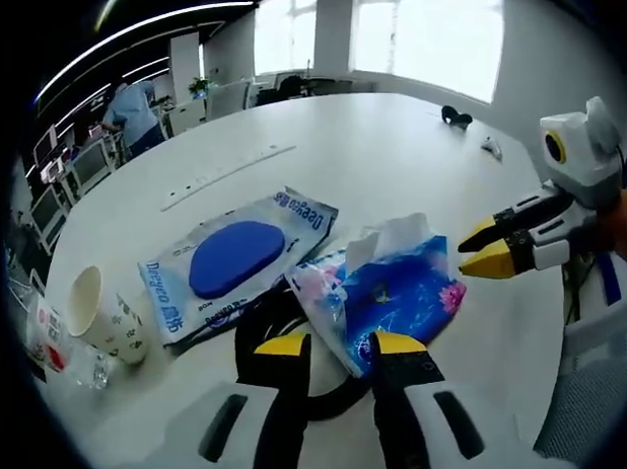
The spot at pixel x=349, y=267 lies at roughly 12.6 cm from the camera.
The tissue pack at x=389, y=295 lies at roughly 14.5 cm from the camera.
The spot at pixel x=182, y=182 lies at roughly 35.9 cm from the camera.
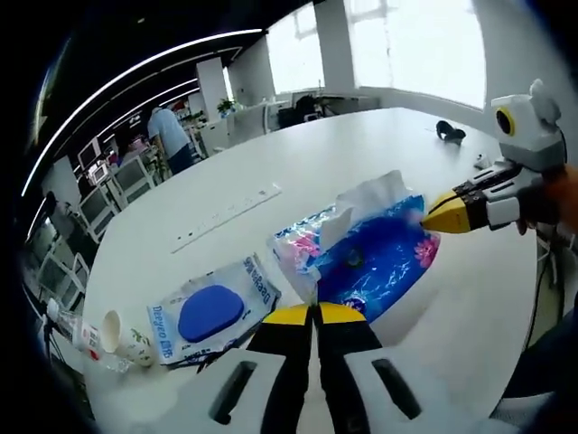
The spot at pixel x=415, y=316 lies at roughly 19.0 cm from the camera.
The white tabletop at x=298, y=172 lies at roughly 51.1 cm from the camera.
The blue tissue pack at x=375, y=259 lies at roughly 14.5 cm from the camera.
